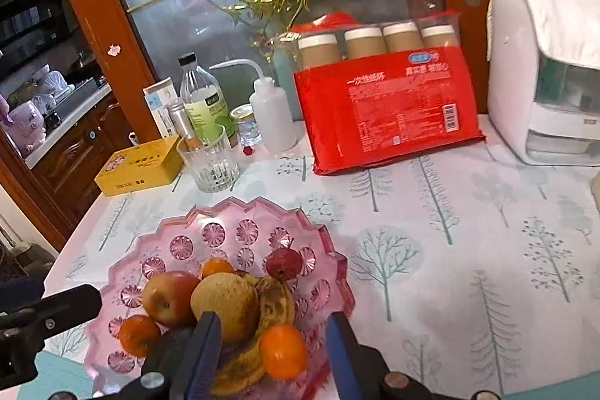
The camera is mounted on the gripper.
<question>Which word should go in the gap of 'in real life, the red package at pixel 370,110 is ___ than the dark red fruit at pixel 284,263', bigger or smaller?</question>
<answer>bigger</answer>
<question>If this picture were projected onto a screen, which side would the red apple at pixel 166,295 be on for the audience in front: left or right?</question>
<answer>left</answer>
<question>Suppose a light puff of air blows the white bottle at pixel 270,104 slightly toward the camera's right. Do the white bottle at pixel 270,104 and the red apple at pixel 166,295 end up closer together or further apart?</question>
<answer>further apart</answer>
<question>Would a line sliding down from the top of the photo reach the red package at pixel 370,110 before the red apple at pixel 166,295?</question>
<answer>yes</answer>
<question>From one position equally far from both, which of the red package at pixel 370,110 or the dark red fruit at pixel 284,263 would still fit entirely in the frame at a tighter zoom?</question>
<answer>the dark red fruit</answer>
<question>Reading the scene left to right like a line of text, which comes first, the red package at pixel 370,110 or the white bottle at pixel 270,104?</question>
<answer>the white bottle</answer>
